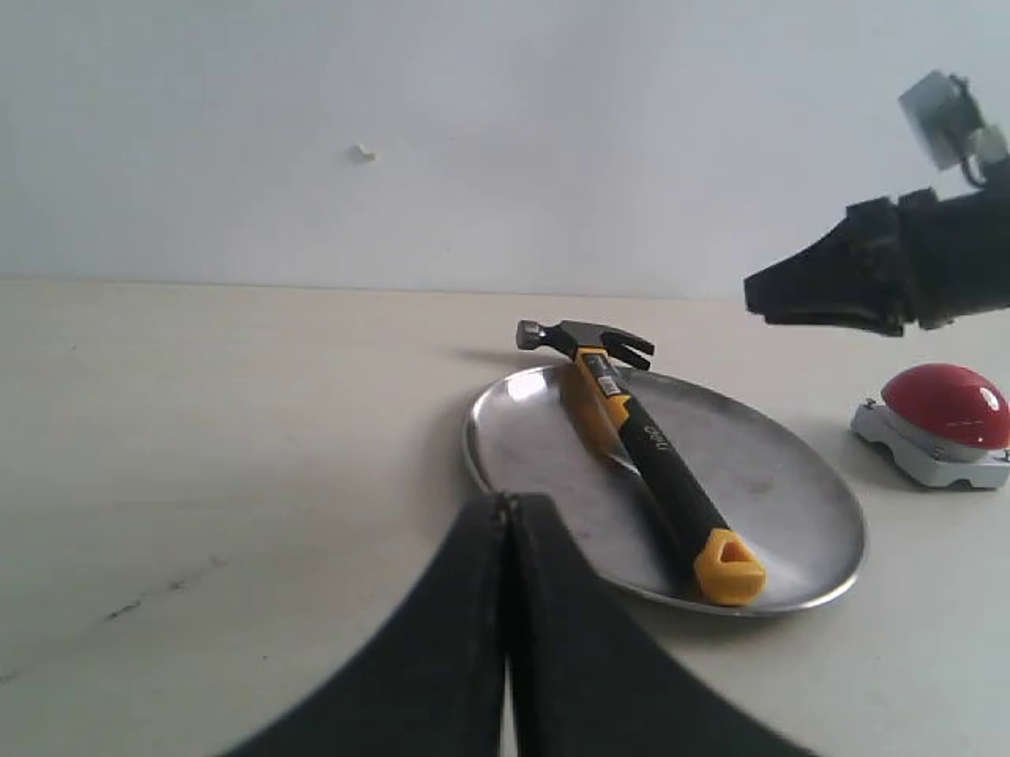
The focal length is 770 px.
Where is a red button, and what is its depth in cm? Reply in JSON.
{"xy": [949, 401], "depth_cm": 56.0}
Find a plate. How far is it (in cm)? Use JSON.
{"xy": [794, 511], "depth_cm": 49.8}
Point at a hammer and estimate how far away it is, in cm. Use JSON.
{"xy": [728, 571], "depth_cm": 39.3}
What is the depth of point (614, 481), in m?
0.505
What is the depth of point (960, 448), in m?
0.556
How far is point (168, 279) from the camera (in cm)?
64.7
